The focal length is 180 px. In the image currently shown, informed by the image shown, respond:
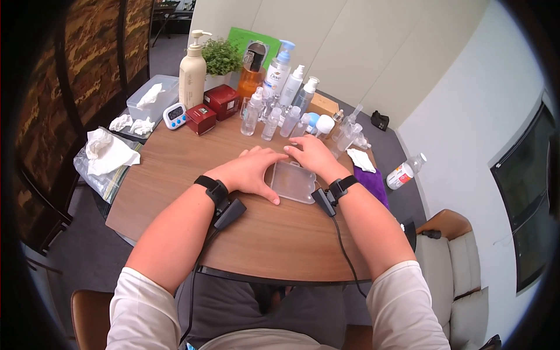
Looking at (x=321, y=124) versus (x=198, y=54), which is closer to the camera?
(x=198, y=54)

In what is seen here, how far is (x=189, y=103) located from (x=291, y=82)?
0.979 ft

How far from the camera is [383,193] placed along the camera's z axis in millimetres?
554

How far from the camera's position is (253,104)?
0.406 m

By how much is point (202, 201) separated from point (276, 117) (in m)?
0.275

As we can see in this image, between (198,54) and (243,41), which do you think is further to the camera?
(243,41)

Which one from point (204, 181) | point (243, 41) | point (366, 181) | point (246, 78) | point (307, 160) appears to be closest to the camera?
point (204, 181)

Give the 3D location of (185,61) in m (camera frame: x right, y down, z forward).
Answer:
(-0.244, -0.272, 0.317)

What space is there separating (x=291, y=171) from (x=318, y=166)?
0.084 meters

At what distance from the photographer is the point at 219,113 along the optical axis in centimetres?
44.8

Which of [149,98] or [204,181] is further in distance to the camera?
[149,98]

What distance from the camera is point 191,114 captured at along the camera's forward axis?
0.393 m

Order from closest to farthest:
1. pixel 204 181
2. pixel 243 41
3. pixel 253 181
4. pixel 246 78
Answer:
pixel 204 181 < pixel 253 181 < pixel 246 78 < pixel 243 41

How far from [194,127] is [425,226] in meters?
1.420

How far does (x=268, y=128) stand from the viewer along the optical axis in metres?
0.457

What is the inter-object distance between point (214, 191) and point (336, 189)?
231mm

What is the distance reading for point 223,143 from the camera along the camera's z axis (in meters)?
0.438

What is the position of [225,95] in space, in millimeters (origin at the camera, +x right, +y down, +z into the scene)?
(-198, -255, 510)

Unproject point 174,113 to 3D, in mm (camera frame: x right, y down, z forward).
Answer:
(-294, -161, 385)

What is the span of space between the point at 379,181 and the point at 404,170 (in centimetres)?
10.9

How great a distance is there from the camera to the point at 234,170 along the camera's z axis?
1.044 feet

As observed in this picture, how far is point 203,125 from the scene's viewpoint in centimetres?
40.6

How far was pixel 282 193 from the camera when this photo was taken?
0.423 m
